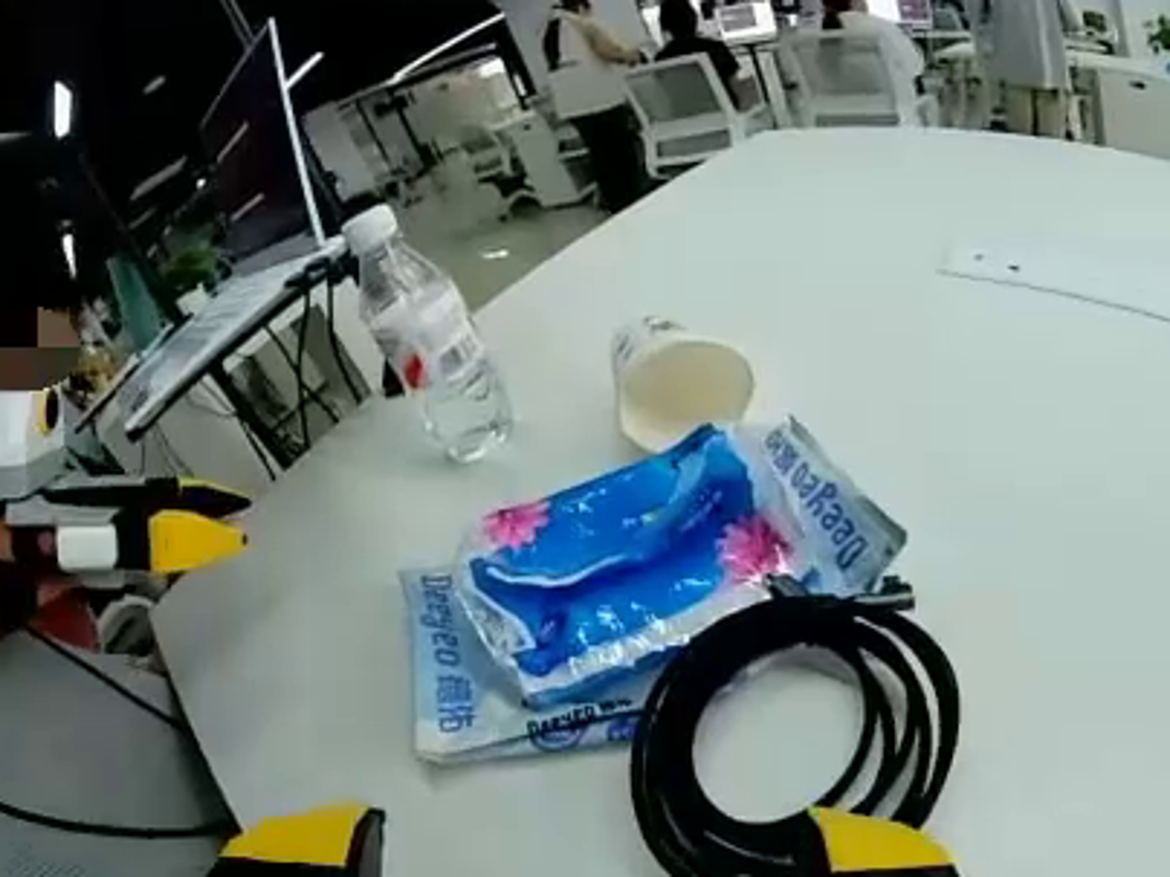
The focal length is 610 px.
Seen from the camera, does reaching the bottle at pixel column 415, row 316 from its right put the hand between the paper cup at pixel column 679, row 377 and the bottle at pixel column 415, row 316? yes
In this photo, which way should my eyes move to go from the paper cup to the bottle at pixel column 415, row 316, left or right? left
